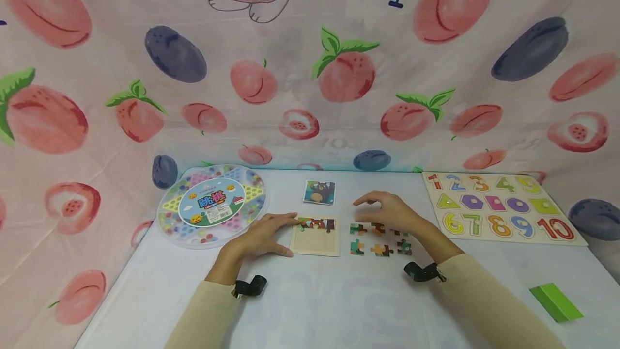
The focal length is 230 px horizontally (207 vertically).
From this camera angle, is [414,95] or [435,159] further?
[435,159]

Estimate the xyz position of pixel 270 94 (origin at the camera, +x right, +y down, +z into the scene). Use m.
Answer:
(-0.079, -0.185, 0.479)

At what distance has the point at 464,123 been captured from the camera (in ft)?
1.70

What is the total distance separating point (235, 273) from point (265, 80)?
1.343 ft

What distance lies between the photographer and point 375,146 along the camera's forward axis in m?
0.59

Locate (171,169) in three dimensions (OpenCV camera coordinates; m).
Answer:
(-0.382, -0.019, 0.646)

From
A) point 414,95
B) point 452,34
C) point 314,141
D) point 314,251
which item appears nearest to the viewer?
point 452,34

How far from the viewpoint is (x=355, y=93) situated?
1.539ft

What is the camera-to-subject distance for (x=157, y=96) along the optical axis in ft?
1.67

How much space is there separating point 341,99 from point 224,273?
1.410 feet

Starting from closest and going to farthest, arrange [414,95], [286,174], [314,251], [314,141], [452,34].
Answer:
[452,34] → [414,95] → [314,251] → [314,141] → [286,174]

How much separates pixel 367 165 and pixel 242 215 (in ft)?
1.21

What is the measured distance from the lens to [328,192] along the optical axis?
633mm

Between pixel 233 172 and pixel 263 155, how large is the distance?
0.11m

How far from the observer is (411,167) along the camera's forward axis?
2.189 feet

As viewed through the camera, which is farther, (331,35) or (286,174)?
(286,174)

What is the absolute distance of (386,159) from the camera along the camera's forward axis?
24.91 inches

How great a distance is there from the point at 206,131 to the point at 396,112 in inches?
17.93

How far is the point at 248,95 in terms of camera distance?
48.1 centimetres

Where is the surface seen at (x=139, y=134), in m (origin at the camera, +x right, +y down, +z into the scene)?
(-0.393, -0.105, 0.540)

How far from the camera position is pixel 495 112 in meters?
0.49

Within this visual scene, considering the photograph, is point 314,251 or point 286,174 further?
point 286,174

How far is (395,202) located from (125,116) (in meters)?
0.61
